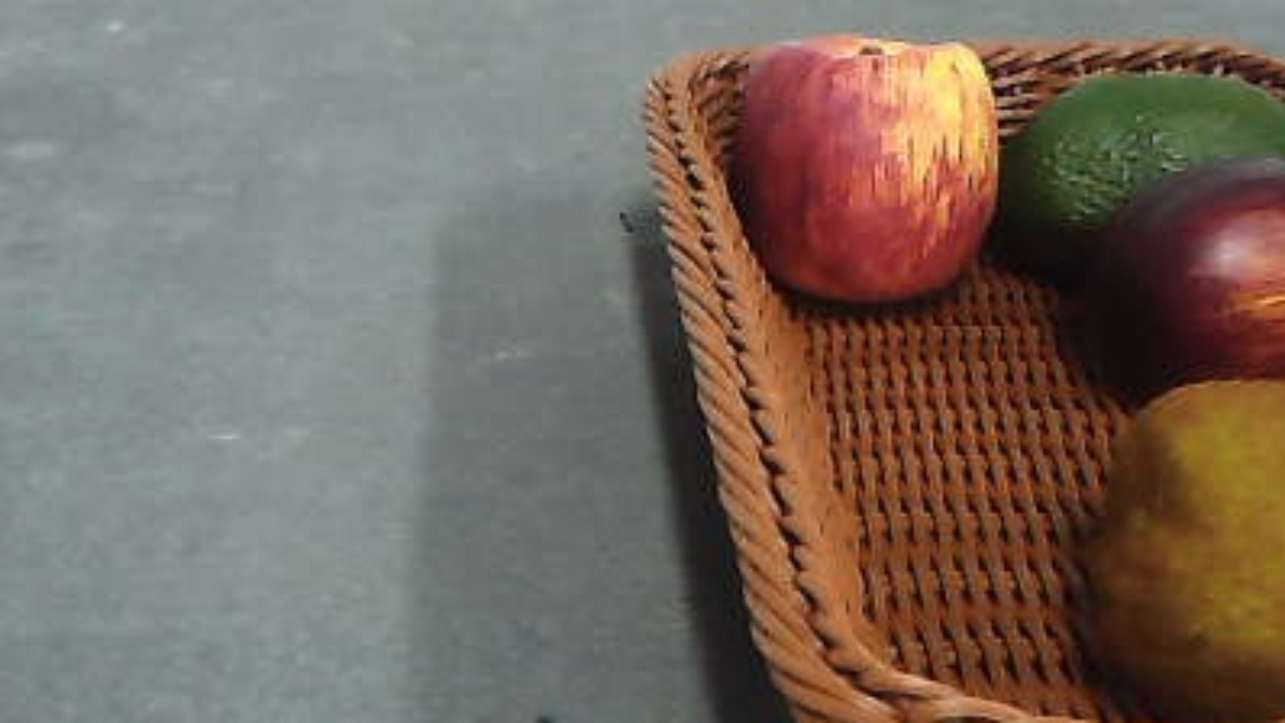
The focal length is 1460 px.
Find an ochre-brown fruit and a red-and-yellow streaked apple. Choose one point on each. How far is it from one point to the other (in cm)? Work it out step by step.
Ochre-brown fruit: pixel (1254, 556), depth ≈ 24.6 cm
Red-and-yellow streaked apple: pixel (866, 166), depth ≈ 36.8 cm
Gap across the image ≈ 9.3 cm
Depth gap = 36.8 - 24.6 = 12.2 cm
Distance = √(gap across the image² + depth gap²) = √(9.3² + 12.2²) = 15.3 cm
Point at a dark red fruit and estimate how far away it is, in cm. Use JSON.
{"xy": [1247, 275], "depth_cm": 32.9}
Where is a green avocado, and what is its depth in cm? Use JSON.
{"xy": [1144, 153], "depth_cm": 38.1}
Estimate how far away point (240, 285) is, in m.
0.440
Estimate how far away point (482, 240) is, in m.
0.466
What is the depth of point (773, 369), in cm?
29.6
